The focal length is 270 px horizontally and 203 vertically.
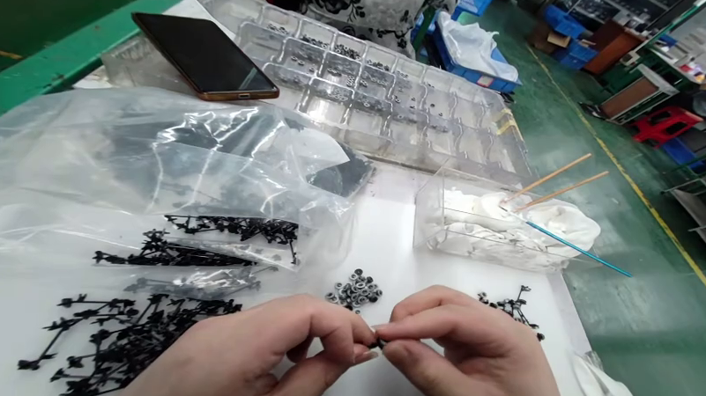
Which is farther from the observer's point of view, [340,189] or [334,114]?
[334,114]

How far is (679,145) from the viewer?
3.662 meters

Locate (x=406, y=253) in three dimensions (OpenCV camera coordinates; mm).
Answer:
(59, 81, 288)

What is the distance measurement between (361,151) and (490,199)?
0.606 feet

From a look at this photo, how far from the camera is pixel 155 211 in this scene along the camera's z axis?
252 mm

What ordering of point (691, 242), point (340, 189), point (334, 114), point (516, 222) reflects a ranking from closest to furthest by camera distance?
point (340, 189) → point (516, 222) → point (334, 114) → point (691, 242)

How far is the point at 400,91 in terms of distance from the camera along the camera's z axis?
489 millimetres

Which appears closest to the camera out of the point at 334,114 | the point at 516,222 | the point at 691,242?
the point at 516,222

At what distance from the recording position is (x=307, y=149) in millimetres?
285

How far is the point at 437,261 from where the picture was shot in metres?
0.288

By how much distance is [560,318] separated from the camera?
0.277 metres

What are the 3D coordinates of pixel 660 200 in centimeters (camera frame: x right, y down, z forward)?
(341.6, 2.5, 264.6)

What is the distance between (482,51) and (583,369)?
71.43 inches

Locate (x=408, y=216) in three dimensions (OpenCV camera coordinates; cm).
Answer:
(6.8, 3.0, 32.6)

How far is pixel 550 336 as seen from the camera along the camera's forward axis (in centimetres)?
25.2

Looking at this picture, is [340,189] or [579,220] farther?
[579,220]

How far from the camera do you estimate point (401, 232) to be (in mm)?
307

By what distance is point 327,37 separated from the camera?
0.512 meters

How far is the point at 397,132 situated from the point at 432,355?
0.403 m

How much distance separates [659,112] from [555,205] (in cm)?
496.0

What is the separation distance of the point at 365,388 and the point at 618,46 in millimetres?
5626

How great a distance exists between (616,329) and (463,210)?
73.49 inches
